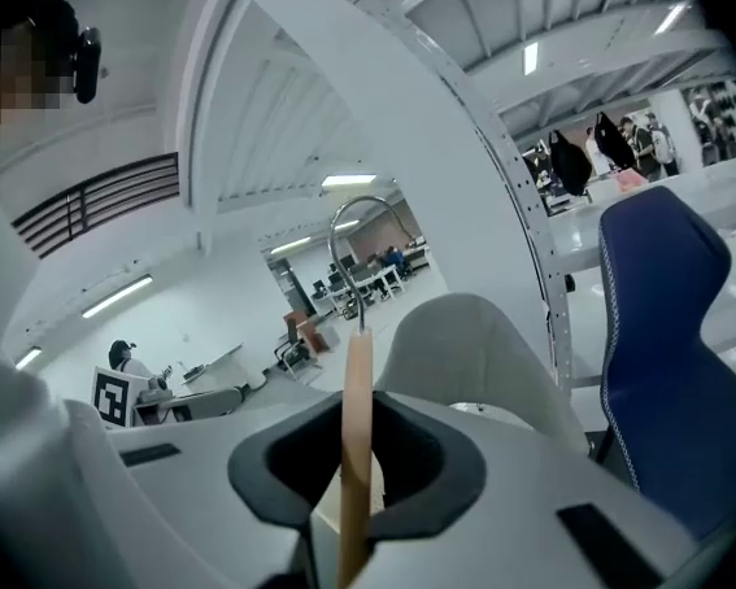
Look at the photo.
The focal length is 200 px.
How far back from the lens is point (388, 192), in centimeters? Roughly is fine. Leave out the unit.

513

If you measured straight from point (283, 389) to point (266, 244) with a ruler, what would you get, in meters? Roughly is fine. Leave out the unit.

3.22

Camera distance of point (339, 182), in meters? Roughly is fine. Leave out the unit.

2.79

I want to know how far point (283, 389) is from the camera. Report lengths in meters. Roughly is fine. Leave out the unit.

2.40

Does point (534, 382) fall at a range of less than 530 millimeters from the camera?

yes

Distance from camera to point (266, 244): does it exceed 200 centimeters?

yes

